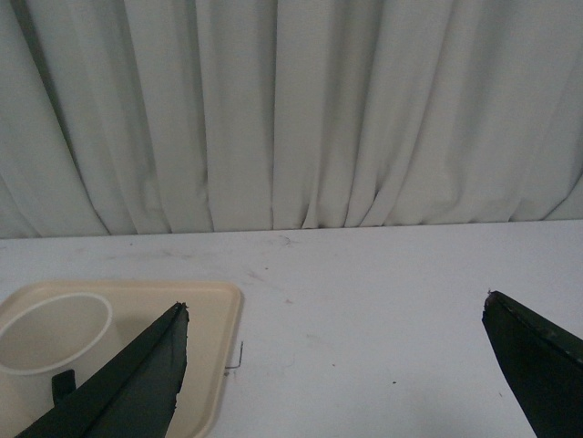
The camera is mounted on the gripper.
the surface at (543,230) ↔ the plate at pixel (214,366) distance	58.1 cm
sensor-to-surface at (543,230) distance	61.7 cm
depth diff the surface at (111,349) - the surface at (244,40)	-11.0 cm
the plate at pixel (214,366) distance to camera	38.8 cm
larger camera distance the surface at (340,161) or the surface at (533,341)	The surface at (340,161)
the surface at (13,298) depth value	47.0 cm
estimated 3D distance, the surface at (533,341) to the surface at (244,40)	42.9 cm
